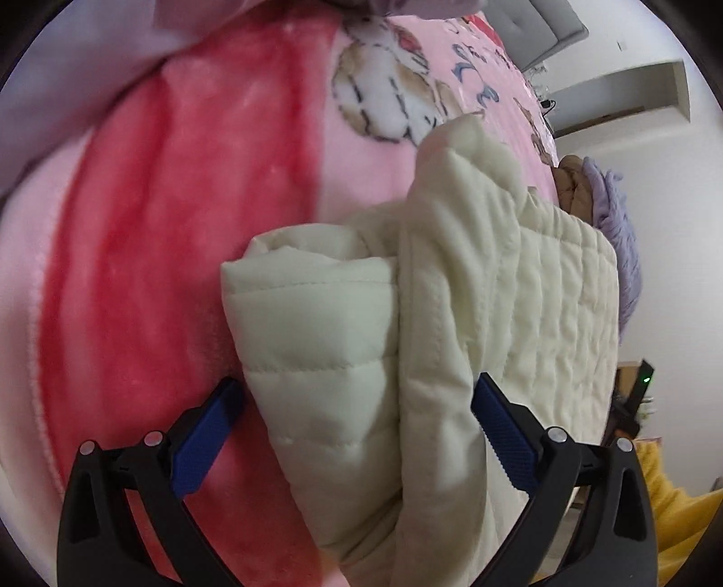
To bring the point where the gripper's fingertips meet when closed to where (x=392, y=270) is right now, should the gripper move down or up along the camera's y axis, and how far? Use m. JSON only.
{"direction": "up", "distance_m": 0.046}

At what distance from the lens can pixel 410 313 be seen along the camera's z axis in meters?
0.09

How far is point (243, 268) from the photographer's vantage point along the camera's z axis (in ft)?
0.25

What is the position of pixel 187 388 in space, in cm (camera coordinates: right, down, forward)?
(-6.3, 3.1, 8.5)

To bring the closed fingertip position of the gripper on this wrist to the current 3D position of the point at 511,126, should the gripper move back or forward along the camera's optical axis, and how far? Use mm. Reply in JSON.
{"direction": "forward", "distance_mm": 246}

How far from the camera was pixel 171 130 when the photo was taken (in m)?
0.08

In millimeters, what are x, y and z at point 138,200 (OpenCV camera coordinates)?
(-85, -40, 77)

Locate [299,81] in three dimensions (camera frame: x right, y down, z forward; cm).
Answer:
(-3.5, -13.3, 12.4)

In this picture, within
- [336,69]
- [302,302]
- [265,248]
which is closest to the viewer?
[302,302]

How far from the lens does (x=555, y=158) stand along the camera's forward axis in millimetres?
626

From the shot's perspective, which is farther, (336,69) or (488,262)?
(336,69)

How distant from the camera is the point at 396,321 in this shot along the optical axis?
91mm

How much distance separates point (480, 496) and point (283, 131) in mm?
186

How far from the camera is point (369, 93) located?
16.1 cm

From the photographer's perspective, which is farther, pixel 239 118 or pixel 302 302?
pixel 239 118

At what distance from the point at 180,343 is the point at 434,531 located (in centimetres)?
11.8

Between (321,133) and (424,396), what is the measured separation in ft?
0.46

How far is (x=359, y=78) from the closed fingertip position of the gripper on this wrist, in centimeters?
20.6

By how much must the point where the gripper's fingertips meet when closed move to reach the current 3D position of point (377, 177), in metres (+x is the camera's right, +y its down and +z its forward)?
(0.012, -0.110, 0.024)

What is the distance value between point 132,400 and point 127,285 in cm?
4.2

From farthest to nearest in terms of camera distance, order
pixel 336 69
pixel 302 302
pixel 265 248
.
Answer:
pixel 336 69 > pixel 265 248 > pixel 302 302

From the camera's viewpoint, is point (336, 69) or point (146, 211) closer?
point (146, 211)

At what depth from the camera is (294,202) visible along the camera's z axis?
119mm

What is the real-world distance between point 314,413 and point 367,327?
0.103ft

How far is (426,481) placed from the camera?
8.1 centimetres

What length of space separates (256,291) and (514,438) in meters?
0.09

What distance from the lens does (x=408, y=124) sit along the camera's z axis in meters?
0.18
